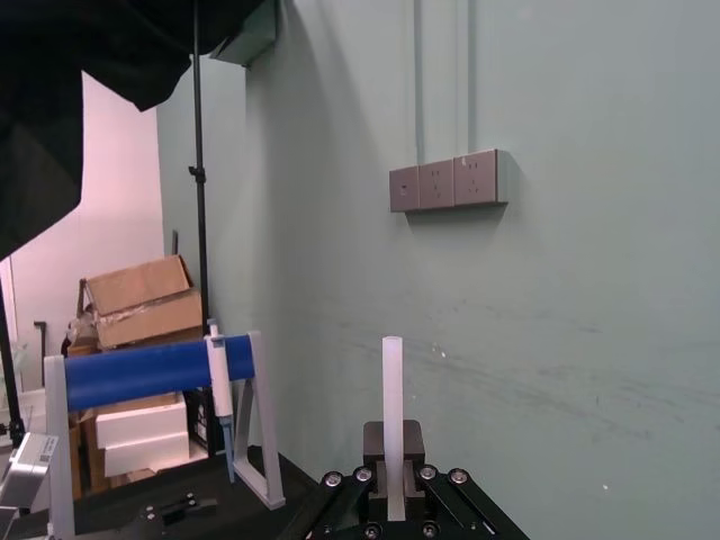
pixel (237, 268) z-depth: 1.7 m
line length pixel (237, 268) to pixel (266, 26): 0.8 m
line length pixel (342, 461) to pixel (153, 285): 1.0 m
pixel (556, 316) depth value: 0.7 m
